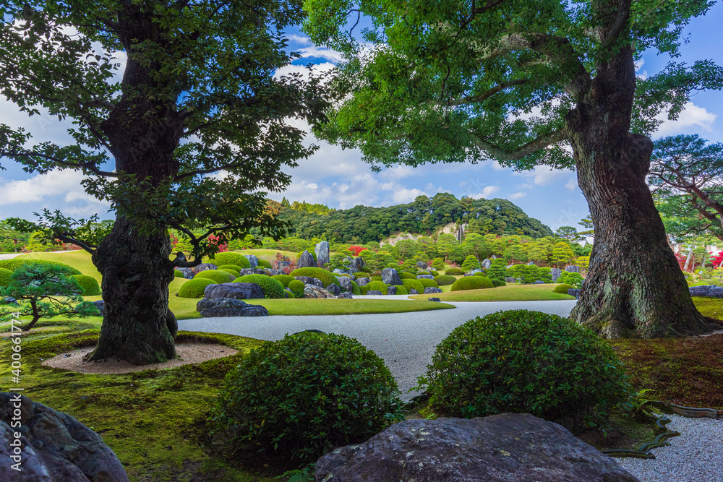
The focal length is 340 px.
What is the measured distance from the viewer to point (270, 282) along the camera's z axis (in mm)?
15516

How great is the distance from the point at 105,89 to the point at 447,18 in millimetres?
4879

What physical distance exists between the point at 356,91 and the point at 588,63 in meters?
4.50

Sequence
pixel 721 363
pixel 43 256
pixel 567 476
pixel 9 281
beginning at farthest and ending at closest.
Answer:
pixel 43 256 > pixel 9 281 > pixel 721 363 > pixel 567 476

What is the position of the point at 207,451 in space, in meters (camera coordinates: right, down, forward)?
(-1.08, 1.48, 2.43)

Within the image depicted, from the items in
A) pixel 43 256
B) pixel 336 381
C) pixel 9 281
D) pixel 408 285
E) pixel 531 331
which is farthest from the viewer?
pixel 408 285

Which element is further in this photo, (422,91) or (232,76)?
(422,91)

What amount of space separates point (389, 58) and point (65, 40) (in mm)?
4633

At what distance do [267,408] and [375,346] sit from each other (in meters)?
4.23

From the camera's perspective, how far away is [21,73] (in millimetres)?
4445

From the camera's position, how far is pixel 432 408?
2885mm

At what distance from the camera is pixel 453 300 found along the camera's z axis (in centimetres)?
1614

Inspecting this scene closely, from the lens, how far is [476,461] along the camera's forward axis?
1.53 m

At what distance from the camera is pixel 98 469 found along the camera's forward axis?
128 centimetres

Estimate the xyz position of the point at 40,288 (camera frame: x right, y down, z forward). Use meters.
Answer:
(-5.51, 0.82, 5.91)

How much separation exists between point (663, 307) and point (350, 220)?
4333cm

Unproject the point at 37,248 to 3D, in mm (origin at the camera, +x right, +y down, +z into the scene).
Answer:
(-21469, 480, 22844)

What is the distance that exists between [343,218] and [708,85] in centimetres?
4184

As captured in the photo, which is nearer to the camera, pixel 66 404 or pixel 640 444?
pixel 640 444

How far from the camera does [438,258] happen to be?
121 feet

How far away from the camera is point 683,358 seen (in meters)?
4.32

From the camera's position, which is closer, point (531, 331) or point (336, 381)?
point (336, 381)

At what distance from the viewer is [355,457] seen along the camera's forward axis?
165 centimetres
